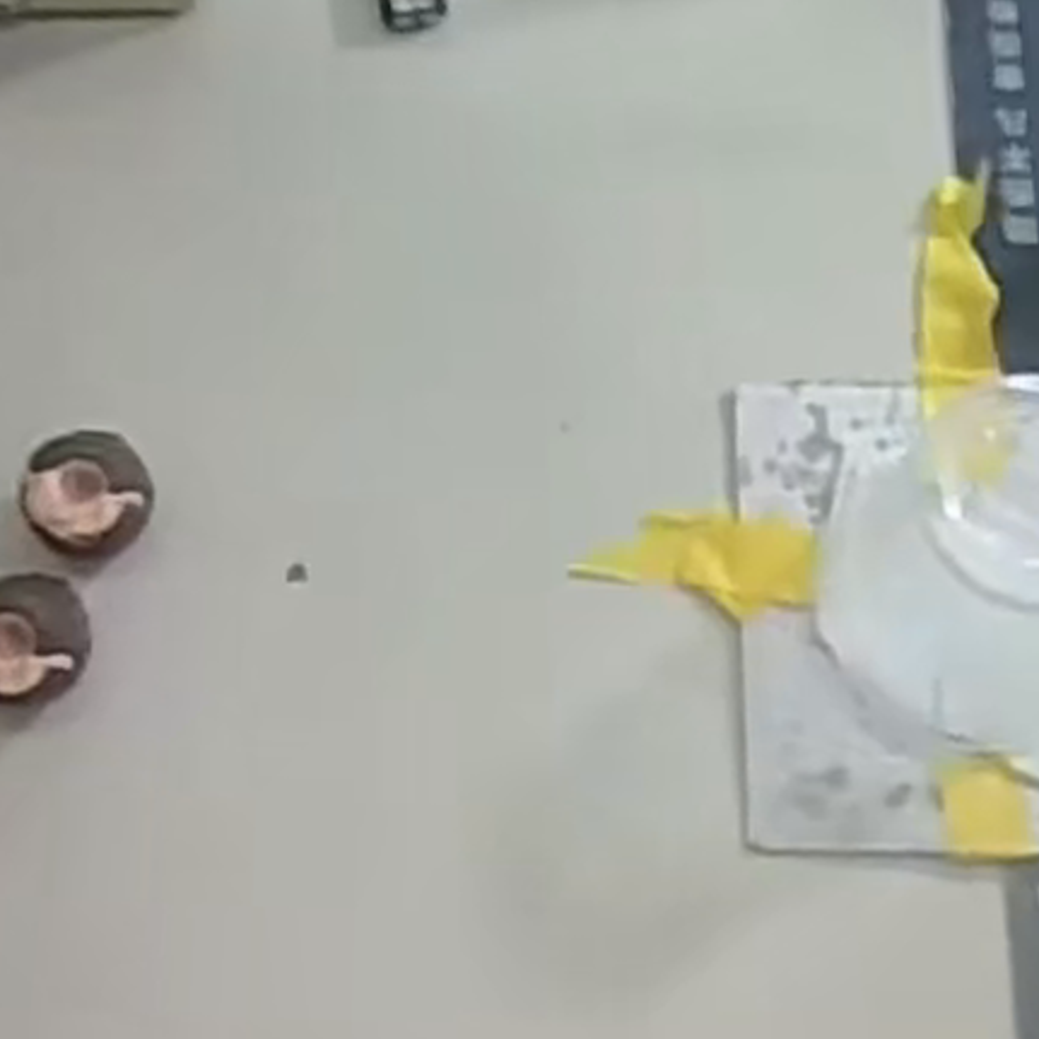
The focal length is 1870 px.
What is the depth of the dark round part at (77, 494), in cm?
36.5
